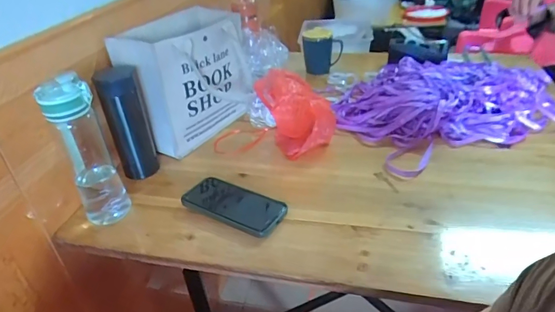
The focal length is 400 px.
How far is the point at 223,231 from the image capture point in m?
0.60

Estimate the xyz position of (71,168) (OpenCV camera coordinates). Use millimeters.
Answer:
(-322, 19, 622)

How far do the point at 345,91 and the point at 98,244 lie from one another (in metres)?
0.65

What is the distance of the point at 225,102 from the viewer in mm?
827

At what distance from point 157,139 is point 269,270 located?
0.37 meters

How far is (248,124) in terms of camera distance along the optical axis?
86.5cm

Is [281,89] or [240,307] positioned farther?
[240,307]

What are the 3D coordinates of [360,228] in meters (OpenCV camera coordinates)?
(0.121, 0.107, 0.583)

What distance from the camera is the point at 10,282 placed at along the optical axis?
0.56 metres

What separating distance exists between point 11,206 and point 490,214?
69.2 cm

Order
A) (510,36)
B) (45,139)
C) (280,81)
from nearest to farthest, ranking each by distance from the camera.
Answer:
(45,139), (280,81), (510,36)

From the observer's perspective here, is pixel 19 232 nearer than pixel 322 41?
Yes

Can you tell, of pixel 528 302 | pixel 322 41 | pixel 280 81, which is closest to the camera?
pixel 528 302

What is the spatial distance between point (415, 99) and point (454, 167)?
0.15m

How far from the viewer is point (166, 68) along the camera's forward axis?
2.321 ft

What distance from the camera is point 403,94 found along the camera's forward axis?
79.7 cm

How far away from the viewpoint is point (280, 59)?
3.306ft

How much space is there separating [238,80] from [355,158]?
0.30 meters

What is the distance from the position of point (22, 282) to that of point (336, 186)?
0.49m

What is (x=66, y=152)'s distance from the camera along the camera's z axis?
1.969ft

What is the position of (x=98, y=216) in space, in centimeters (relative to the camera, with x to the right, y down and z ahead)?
(-28.7, 9.8, 63.7)

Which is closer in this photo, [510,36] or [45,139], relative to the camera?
[45,139]

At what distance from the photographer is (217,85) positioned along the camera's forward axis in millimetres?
799
